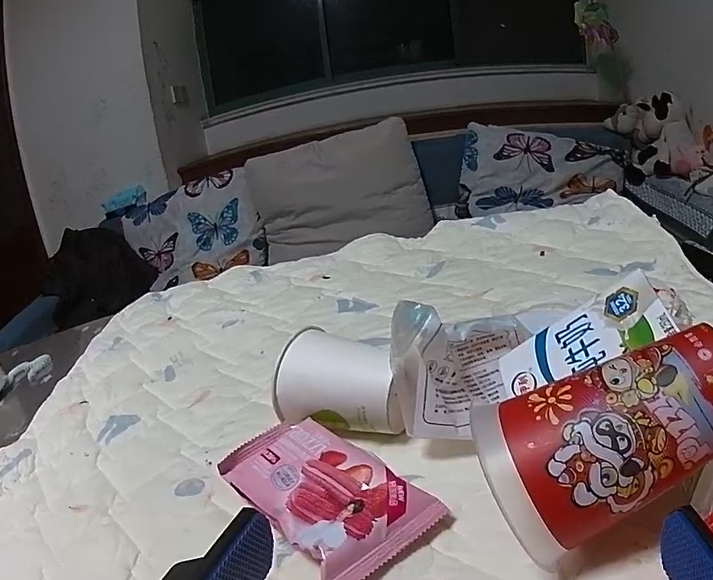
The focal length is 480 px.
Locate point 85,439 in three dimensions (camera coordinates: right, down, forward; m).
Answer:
(-0.277, 0.129, 0.408)

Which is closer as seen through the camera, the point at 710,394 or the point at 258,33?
the point at 710,394

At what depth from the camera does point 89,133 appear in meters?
1.85

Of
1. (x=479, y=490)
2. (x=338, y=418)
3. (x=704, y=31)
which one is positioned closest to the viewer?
(x=479, y=490)

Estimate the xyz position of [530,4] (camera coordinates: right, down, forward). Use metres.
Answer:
(0.821, -1.604, 2.171)

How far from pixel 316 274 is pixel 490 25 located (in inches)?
88.61

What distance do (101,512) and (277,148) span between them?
1.97 meters

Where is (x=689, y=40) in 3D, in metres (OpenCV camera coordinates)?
(1.126, -1.005, 1.298)

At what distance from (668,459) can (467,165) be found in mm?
1617

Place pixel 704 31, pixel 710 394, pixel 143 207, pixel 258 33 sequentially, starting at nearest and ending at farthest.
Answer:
pixel 710 394 < pixel 704 31 < pixel 143 207 < pixel 258 33

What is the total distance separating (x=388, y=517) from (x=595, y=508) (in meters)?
0.11

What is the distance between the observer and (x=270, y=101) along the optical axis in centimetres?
240.3

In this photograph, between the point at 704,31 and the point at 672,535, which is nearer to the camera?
the point at 672,535

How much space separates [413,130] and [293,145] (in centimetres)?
53.1

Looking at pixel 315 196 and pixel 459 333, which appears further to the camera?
pixel 315 196

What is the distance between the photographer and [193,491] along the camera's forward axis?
307 millimetres

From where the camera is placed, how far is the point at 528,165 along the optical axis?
1.57 m

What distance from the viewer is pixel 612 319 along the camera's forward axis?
0.783ft

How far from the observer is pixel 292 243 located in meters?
1.71

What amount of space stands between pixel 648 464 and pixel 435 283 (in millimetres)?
393

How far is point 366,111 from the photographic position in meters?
2.35

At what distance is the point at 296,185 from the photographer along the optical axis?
5.510 ft

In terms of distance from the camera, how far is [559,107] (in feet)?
6.20
